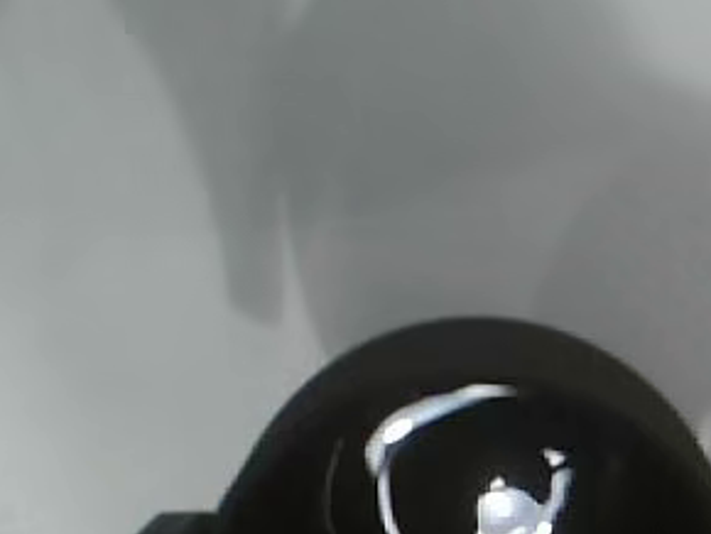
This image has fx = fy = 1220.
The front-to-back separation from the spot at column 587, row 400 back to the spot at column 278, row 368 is 3 cm.
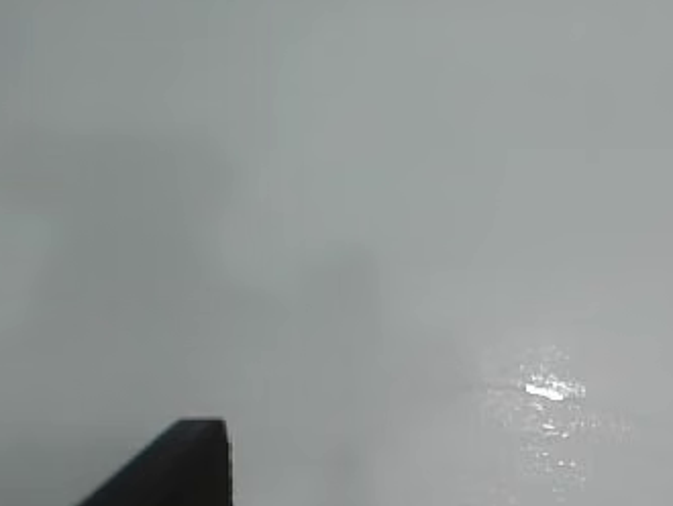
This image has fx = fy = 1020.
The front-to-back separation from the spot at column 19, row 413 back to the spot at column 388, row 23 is 9 cm.
